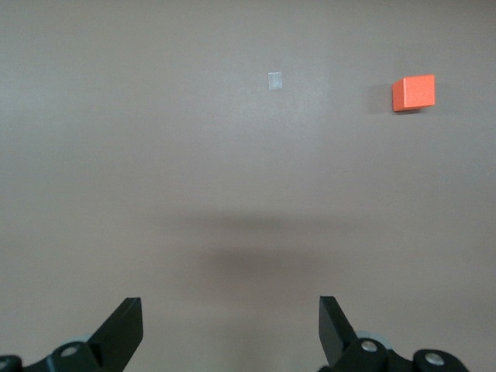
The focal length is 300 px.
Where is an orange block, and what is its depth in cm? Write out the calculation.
Location: (414, 92)
Endpoints: (412, 76), (415, 108)
Size in pixels = √((415 - 412)² + (108 - 76)²) = 32 px
Actual size ≈ 5.3 cm
Depth = focal length · actual size / size in pixels = 300 · 5.3 / 32 = 49.7 cm
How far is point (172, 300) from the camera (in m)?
0.62
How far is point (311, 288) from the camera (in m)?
0.59
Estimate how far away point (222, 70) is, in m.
0.55
